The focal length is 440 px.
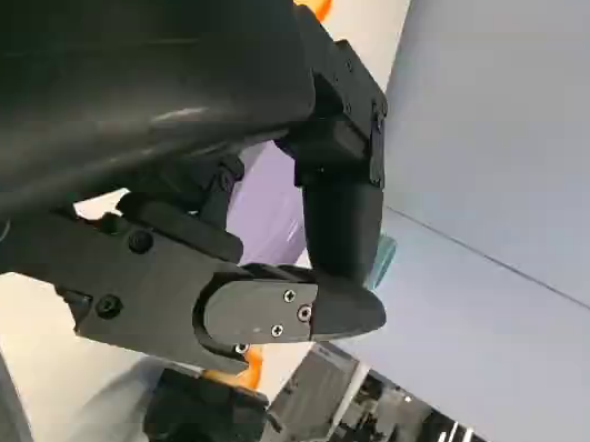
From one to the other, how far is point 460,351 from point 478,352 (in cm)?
3.2

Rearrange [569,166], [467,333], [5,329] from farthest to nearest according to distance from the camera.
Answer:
[467,333], [569,166], [5,329]

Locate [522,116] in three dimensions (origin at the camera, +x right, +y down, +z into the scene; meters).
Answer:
(0.282, -0.131, 0.526)

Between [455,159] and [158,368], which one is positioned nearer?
[158,368]

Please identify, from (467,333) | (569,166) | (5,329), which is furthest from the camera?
(467,333)

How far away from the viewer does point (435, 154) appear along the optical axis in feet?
2.026

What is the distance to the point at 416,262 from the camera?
0.713 m

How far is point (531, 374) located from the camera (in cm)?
66.5

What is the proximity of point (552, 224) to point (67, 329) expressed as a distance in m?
0.559

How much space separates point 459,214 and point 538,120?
17.1cm

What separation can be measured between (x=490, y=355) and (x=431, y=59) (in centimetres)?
47.9

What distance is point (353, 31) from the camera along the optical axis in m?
0.449

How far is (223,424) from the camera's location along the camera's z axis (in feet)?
1.157

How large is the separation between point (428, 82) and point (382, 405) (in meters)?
2.926

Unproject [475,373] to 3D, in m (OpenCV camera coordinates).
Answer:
(0.311, 0.266, 0.733)

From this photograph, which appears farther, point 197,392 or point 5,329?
point 197,392

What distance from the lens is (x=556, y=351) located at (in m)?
0.623

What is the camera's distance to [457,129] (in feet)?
1.913

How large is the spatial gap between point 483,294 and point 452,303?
0.192 feet

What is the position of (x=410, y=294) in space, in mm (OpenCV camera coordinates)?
(201, 129, 748)

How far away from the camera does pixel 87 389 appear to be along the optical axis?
0.310 metres

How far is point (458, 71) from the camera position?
1.816ft
